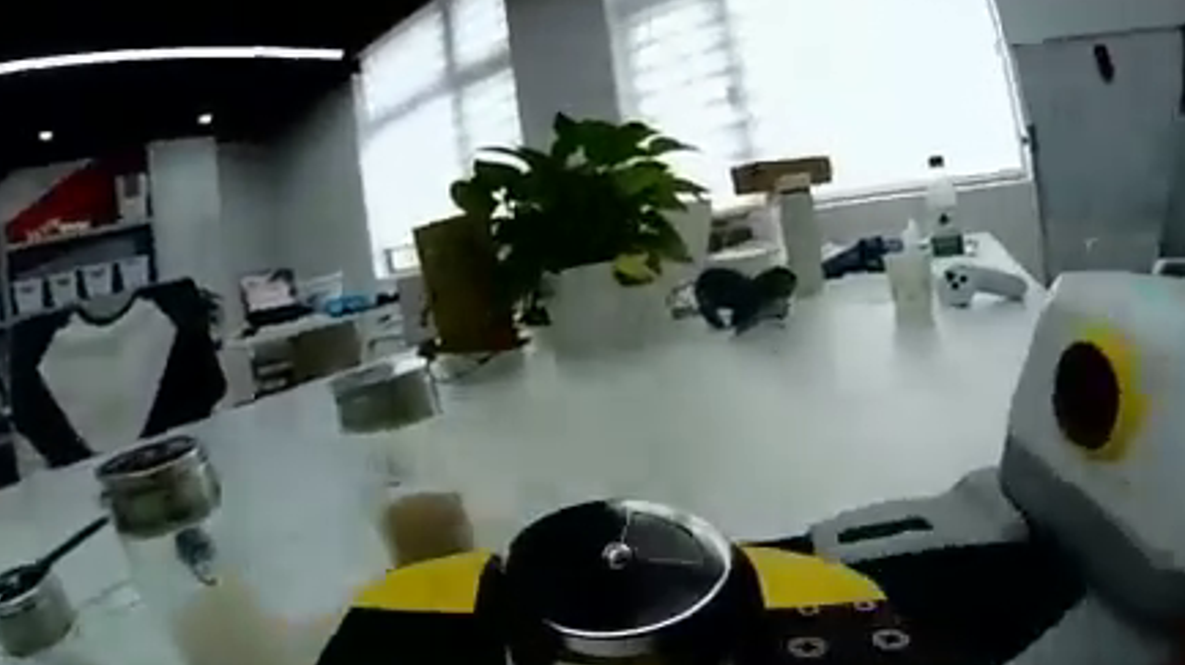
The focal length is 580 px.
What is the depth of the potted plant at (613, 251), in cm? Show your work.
Real span ≈ 32.2 cm
Endpoints: (553, 143), (655, 325)
Span in the image = √((655 - 553)² + (325 - 143)²) = 209 px
Distance = focal length × real span / span in the image = 580 × 32.2 / 209 = 89.4 cm
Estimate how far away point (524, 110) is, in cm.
294.3
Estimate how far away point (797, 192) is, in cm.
99.2
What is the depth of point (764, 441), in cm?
40.9
